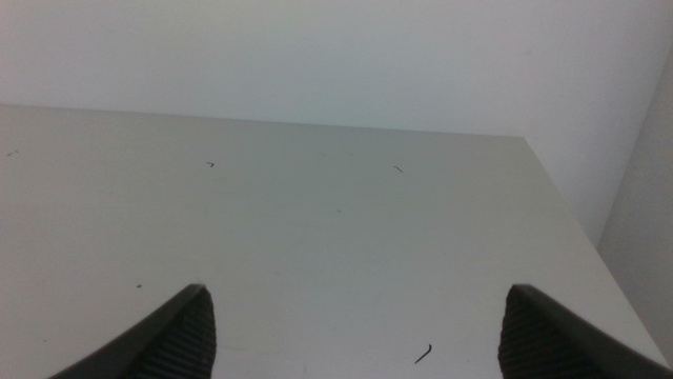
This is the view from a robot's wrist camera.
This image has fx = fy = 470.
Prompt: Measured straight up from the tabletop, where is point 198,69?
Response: 6.7 cm.

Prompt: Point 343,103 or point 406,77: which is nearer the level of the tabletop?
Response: Point 343,103.

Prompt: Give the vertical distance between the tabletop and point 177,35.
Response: 10.8 cm.

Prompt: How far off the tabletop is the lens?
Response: 25.2 cm.

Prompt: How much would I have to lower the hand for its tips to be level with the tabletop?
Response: 16.6 cm.

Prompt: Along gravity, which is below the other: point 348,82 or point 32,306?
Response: Point 32,306.

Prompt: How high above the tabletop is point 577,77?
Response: 8.9 cm.

